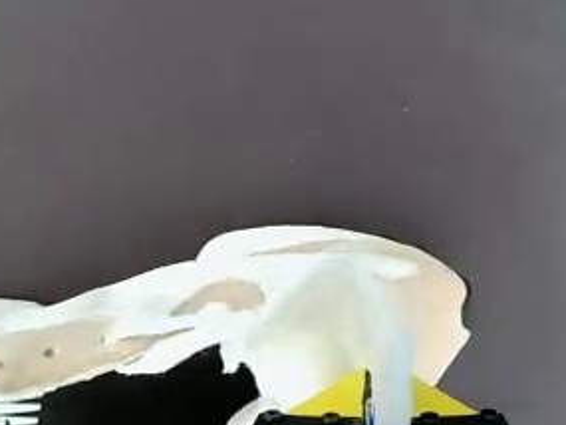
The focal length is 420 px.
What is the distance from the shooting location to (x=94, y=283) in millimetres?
198

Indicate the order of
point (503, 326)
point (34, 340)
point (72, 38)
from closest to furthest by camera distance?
point (34, 340)
point (72, 38)
point (503, 326)

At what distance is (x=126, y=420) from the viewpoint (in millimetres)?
173

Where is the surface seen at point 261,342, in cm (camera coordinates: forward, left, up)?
(16.8, 1.1, -5.3)

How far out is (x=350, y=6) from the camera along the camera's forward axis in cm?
22.1

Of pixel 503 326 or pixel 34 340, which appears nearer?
pixel 34 340

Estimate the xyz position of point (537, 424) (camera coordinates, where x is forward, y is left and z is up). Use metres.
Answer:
(0.228, -0.171, -0.153)

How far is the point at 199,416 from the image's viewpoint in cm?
17.7

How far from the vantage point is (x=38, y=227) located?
0.639ft

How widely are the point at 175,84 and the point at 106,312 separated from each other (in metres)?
0.116

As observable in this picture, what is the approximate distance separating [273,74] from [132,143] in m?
0.082

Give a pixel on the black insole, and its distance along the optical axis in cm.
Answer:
[96,424], 17.1 cm

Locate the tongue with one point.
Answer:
(390, 324)

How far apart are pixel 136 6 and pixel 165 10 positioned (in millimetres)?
18

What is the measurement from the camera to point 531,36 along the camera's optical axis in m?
0.239

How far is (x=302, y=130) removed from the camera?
21.5 centimetres

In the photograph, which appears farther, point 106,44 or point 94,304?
point 106,44

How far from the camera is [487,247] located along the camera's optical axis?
0.227 metres

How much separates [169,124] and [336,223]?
0.330ft
